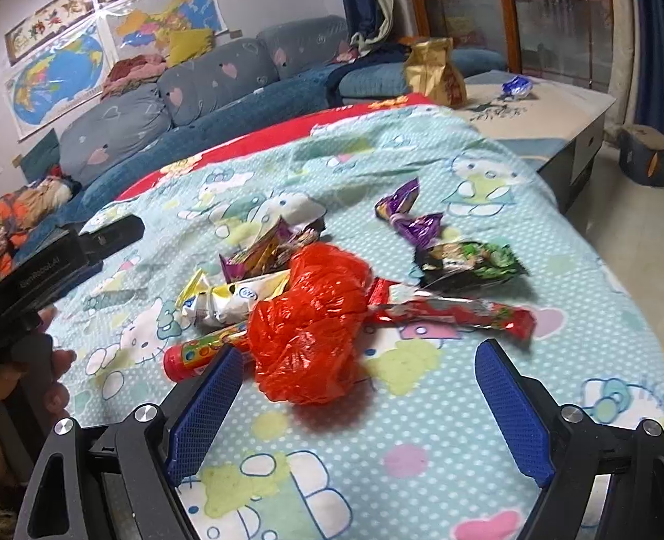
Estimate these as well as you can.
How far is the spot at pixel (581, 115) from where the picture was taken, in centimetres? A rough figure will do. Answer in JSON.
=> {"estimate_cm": 74}
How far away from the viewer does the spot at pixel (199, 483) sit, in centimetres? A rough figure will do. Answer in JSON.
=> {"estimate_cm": 15}
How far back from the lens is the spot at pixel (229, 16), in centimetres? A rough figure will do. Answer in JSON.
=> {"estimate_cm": 213}
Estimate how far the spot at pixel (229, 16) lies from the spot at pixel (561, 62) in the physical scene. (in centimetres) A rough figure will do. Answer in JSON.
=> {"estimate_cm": 274}
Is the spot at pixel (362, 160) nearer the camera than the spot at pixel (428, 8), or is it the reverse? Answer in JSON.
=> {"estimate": "spot at pixel (362, 160)"}
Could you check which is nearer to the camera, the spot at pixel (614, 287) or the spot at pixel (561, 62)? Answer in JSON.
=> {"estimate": "spot at pixel (614, 287)"}
